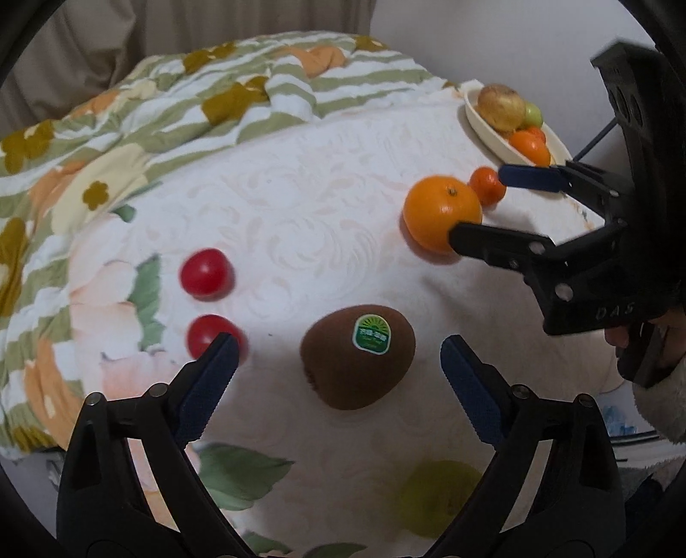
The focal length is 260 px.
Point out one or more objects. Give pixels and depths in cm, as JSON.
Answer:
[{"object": "kiwi", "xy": [356, 356], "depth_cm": 11.5}]

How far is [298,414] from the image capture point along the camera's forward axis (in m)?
0.135

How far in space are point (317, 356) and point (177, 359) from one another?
9.6 centimetres

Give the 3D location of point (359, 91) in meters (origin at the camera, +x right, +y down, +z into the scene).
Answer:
(0.048, -0.474, 0.622)

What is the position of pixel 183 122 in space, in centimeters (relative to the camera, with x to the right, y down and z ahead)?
(-36.0, -31.9, 46.0)

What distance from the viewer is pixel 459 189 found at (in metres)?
0.162

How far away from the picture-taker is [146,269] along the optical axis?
158 mm

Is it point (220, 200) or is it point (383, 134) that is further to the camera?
point (383, 134)

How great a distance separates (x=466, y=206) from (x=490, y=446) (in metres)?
0.171

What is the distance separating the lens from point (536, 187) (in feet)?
0.518

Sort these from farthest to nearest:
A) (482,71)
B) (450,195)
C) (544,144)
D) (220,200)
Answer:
(482,71) > (544,144) > (220,200) > (450,195)

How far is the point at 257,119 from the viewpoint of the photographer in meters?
0.420

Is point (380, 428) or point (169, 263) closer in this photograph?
point (380, 428)

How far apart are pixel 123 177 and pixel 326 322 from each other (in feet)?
1.843

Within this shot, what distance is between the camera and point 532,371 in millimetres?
159

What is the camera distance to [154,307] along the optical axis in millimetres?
148

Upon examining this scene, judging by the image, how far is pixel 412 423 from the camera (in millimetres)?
138

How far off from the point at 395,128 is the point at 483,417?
27.5cm
